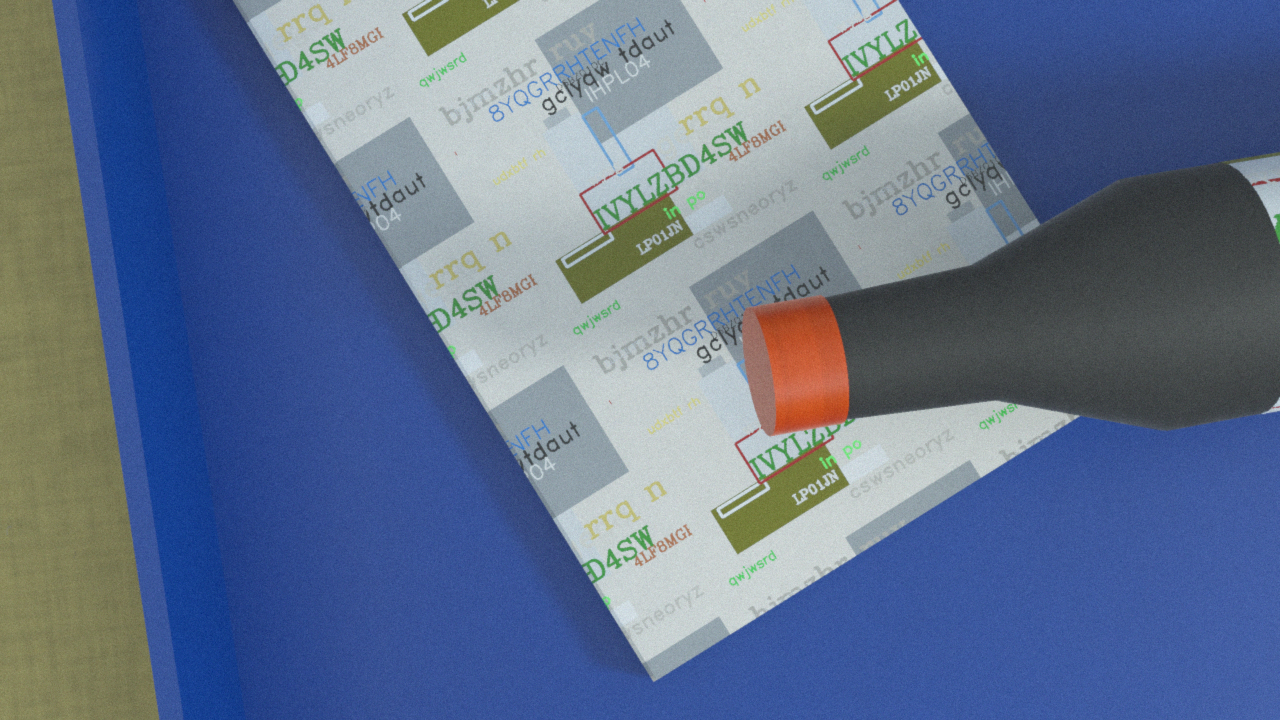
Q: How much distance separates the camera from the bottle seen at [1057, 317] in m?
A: about 0.512 meters
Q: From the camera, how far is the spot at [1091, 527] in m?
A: about 0.582 meters
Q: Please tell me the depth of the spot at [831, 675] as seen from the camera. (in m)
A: about 0.580 meters
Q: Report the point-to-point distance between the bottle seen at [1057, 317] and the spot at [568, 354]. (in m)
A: about 0.127 meters
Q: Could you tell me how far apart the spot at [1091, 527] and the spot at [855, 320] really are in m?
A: about 0.108 meters
